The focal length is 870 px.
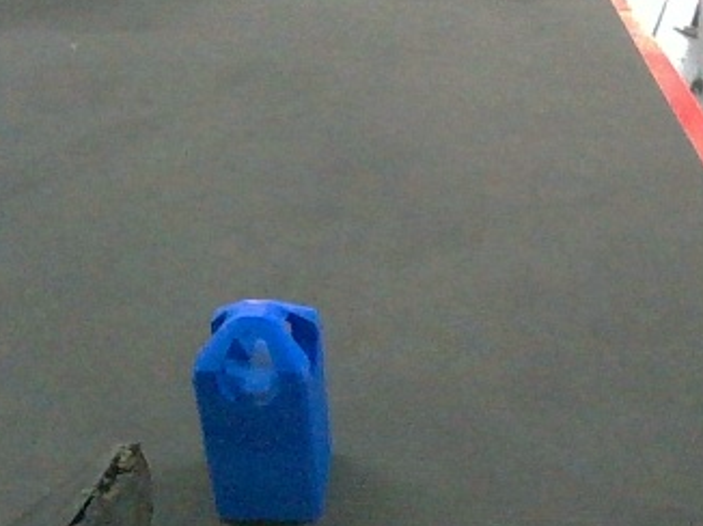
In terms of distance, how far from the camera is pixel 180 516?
0.377 metres

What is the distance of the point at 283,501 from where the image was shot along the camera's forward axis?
0.363 meters

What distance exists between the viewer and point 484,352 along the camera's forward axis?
475 mm

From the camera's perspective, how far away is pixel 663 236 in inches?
23.36

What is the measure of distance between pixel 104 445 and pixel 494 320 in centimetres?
22.6

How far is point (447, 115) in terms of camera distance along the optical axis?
81.6cm

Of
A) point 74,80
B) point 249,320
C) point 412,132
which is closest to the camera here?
point 249,320

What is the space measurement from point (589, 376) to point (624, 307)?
78 millimetres

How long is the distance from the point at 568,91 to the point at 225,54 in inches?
15.31

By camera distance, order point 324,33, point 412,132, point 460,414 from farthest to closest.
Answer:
point 324,33, point 412,132, point 460,414

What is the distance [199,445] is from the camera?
0.416 metres

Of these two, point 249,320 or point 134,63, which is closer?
point 249,320

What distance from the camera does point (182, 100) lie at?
0.867m

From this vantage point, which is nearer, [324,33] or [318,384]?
[318,384]

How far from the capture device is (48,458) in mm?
415

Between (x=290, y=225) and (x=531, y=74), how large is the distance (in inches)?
16.54

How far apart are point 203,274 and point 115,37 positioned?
608 millimetres

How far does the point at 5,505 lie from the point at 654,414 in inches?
12.15

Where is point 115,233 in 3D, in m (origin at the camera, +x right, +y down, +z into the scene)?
(-0.165, -0.020, 0.618)

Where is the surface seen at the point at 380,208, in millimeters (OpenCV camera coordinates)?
(22, -40, 643)

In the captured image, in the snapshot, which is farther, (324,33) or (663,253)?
(324,33)

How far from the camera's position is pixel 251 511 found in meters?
0.367

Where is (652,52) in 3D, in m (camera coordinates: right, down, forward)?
(0.345, -0.241, 0.965)
